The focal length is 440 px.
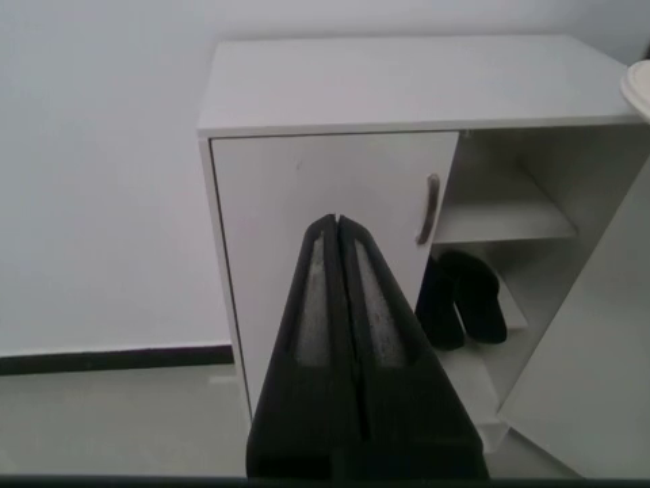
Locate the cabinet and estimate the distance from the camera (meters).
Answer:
[410,82], 0.492 meters

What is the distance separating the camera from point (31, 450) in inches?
35.65

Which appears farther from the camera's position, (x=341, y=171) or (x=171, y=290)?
(x=171, y=290)

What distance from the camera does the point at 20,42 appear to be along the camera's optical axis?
581 mm

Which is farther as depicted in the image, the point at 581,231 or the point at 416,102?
the point at 581,231

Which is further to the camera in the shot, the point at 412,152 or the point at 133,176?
the point at 133,176

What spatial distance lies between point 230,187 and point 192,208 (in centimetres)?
37.1

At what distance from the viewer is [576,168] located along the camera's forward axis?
63.7 cm

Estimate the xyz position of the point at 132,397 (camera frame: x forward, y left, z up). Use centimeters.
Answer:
(99.4, 44.5, -35.4)

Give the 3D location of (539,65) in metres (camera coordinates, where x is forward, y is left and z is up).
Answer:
(0.556, -0.260, 0.216)

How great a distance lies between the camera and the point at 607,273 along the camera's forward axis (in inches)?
23.33

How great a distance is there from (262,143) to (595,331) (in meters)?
0.552

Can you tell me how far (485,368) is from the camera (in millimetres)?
946

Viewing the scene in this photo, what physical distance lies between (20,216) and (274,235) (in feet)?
1.796

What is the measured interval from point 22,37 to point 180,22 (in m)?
0.215

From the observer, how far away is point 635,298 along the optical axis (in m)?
0.593

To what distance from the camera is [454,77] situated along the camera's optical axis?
0.509 metres

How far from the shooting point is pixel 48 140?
0.670m
